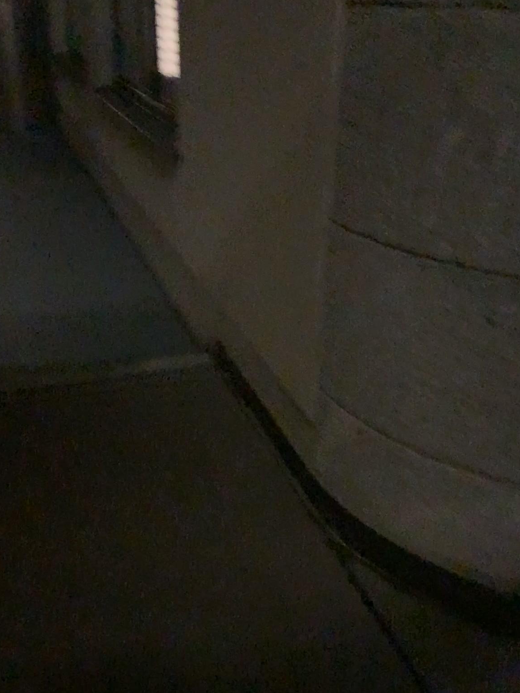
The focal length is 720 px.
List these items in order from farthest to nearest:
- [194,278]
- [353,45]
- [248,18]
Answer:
[194,278], [248,18], [353,45]

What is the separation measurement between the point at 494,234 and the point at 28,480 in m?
1.70

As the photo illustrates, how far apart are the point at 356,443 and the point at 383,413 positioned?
159 mm

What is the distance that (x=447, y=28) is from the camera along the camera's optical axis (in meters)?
1.45

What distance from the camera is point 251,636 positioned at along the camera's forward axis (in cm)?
184

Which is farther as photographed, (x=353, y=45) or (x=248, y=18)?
(x=248, y=18)

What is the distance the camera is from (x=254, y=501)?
7.66 ft

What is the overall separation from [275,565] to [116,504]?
57 centimetres

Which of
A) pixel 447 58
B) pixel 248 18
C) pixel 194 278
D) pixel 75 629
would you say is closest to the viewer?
pixel 447 58

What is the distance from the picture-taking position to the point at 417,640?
1.82m

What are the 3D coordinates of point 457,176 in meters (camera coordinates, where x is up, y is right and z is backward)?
(0.36, 0.42, -1.53)

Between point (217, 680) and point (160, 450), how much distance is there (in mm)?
1002

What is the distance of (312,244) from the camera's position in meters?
2.00

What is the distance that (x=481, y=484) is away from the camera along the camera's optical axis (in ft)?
5.77

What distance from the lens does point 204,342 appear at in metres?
3.31

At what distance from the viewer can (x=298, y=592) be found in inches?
77.6

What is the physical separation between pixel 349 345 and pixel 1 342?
2.01m

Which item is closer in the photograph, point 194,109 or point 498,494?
point 498,494

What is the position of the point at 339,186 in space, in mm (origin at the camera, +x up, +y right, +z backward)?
(405, 202, -1832)

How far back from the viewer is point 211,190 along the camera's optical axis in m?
2.90

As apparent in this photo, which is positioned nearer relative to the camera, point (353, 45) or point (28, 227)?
point (353, 45)

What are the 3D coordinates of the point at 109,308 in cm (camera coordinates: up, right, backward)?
(19, -77, -371)

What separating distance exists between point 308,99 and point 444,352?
77 centimetres
